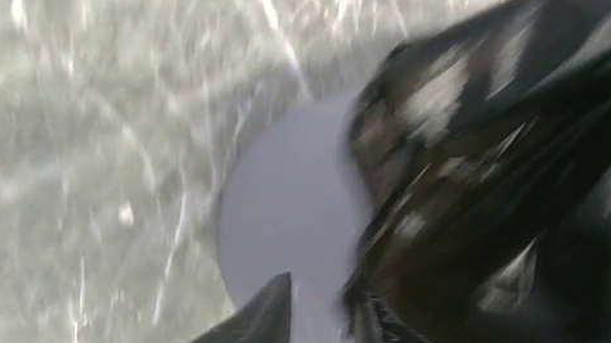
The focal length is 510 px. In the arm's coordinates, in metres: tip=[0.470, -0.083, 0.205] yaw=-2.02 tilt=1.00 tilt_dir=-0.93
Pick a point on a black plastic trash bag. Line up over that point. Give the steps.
Black plastic trash bag: pixel (606, 95)
Going straight down, the gripper lands at: (153, 246)
Gap right in the image ≈ 0.021 m
Gap up in the image ≈ 0.047 m
Image right, in the arm's axes = (cos(yaw), sin(yaw)) = (cos(-2.02), sin(-2.02)) = (-0.434, -0.901)
Image up, in the arm's axes = (-sin(yaw), cos(yaw)) = (0.901, -0.434)
Move = gap right · image right + gap up · image up = 0.021 · (-0.434, -0.901) + 0.047 · (0.901, -0.434) = (0.033, -0.039) m
Target = tip + move = (0.470, -0.083) + (0.033, -0.039) = (0.503, -0.122) m
Distance to move = √(0.033² + (-0.039)²) = 0.051 m
Lined up before moving (within 0.02 m)? 0.051 ≥ 0.02, so no
